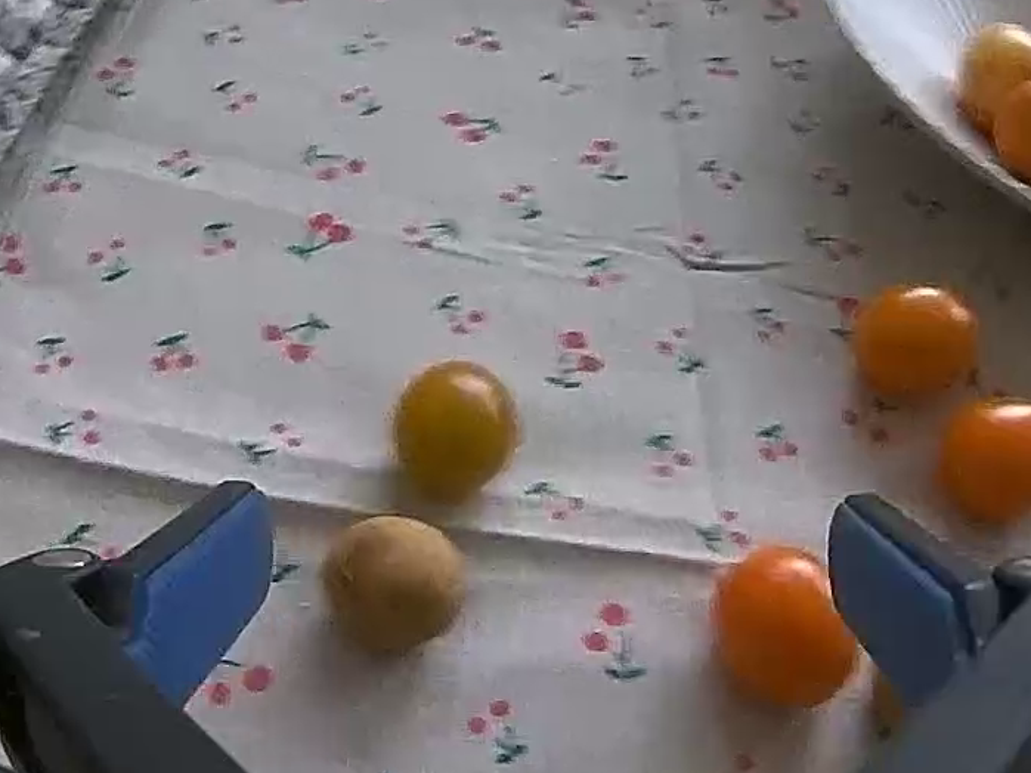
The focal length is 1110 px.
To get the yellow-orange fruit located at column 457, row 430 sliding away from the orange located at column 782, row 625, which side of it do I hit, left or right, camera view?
Right
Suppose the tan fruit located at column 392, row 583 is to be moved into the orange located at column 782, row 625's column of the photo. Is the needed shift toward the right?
Yes
